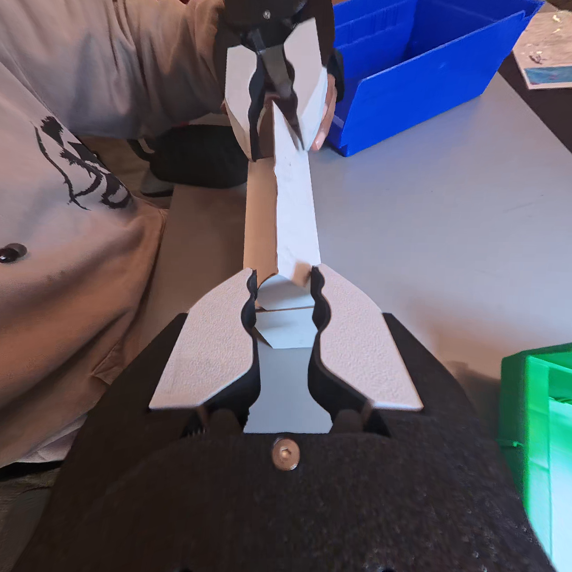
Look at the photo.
the spot at pixel (227, 545) observed depth - 3.9 centimetres
the spot at pixel (194, 45) observed depth - 28.4 centimetres
the spot at pixel (421, 112) observed depth - 36.1 centimetres
the spot at pixel (529, 67) observed depth - 41.1 centimetres
the spot at pixel (479, 63) observed depth - 33.2 centimetres
